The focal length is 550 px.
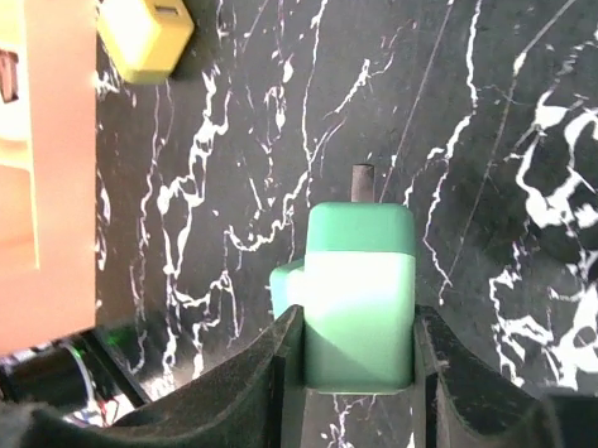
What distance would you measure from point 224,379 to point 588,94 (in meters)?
0.132

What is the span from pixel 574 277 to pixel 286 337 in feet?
0.346

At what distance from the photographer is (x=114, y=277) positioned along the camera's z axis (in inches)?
17.86

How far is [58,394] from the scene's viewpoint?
49.4 cm

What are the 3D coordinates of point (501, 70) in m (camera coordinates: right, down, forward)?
(0.066, -0.051, 0.173)

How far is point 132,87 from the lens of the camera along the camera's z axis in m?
0.362

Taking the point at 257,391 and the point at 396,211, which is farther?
the point at 396,211

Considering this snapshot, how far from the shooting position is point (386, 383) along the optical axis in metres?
0.125

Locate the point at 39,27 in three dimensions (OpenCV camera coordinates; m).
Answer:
(-0.151, -0.117, 0.359)

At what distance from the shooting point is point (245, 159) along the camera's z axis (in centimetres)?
28.9

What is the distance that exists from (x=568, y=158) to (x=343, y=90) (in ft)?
0.326

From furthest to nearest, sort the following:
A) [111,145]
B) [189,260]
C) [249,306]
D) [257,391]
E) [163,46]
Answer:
1. [111,145]
2. [189,260]
3. [249,306]
4. [163,46]
5. [257,391]

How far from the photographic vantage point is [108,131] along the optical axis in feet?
1.321

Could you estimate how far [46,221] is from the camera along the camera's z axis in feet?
1.413

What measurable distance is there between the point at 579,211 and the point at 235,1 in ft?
0.613

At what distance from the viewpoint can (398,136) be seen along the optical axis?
0.693ft

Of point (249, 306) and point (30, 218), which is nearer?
point (249, 306)

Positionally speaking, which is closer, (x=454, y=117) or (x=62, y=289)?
(x=454, y=117)

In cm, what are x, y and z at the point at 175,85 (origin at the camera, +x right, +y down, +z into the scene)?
(-6.7, -7.7, 32.5)

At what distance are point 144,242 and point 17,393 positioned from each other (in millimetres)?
195

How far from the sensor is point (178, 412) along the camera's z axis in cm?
7.7

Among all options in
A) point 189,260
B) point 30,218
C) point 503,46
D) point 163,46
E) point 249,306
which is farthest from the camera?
point 30,218
